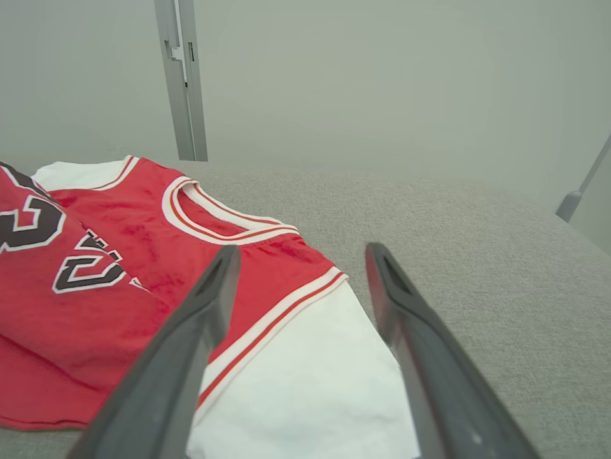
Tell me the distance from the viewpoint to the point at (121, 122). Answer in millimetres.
The depth is 730 mm.
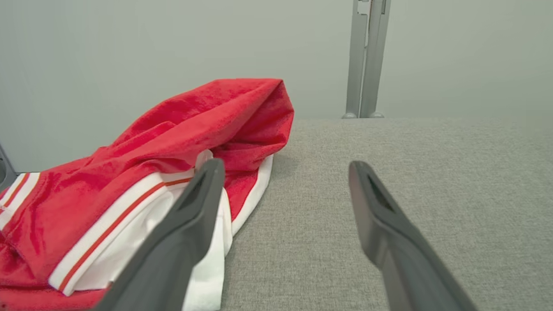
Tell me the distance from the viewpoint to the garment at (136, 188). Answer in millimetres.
The depth is 230 mm.
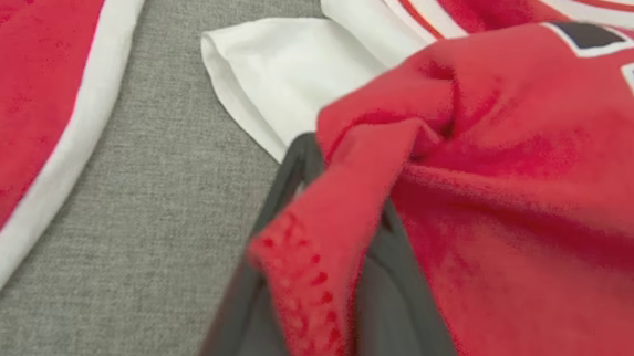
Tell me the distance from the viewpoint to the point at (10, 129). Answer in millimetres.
The depth is 157 mm.
